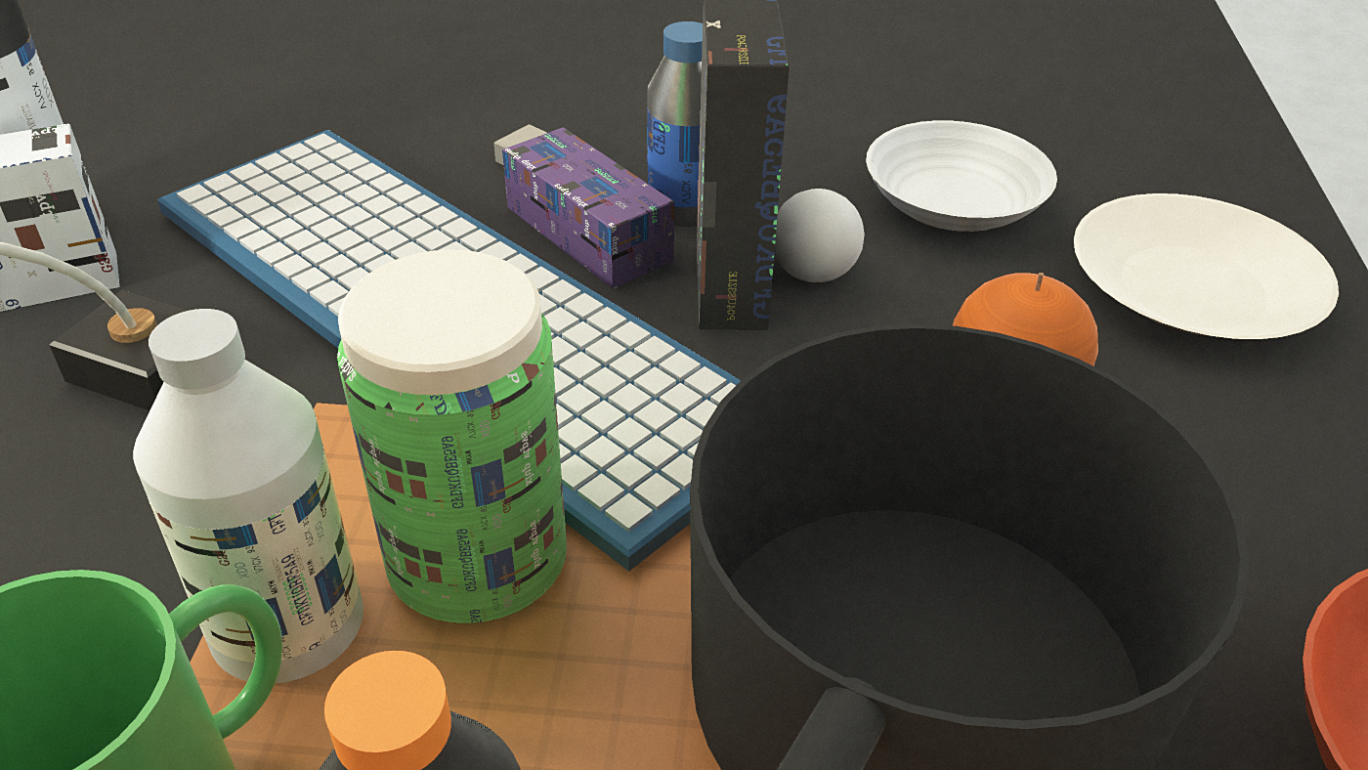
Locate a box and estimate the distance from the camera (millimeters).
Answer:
(589, 206), 709 millimeters

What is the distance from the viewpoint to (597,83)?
3.042 feet

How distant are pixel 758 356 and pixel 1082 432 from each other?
8.50 inches

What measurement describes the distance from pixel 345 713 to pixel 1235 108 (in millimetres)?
855

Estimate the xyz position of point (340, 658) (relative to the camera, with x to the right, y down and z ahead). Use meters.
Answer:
(-0.149, 0.119, 0.511)

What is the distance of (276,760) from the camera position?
47.4 cm

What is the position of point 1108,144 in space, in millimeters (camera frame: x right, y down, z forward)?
(313, -177, 868)

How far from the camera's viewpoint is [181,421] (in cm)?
42.3

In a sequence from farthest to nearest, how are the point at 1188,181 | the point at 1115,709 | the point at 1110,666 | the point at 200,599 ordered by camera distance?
the point at 1188,181 > the point at 1110,666 > the point at 200,599 > the point at 1115,709

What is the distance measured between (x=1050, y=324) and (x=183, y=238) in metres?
0.535

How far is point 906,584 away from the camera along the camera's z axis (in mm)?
542

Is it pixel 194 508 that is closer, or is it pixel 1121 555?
pixel 194 508

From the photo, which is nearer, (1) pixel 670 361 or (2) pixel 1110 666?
(2) pixel 1110 666

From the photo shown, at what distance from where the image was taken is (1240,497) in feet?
1.957

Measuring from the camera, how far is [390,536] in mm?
498

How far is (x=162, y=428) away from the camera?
1.400 ft

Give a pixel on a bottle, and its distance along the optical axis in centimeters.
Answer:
(246, 495), 43.1 centimeters

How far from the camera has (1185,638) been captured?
0.455 m

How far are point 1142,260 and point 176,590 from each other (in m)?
0.589
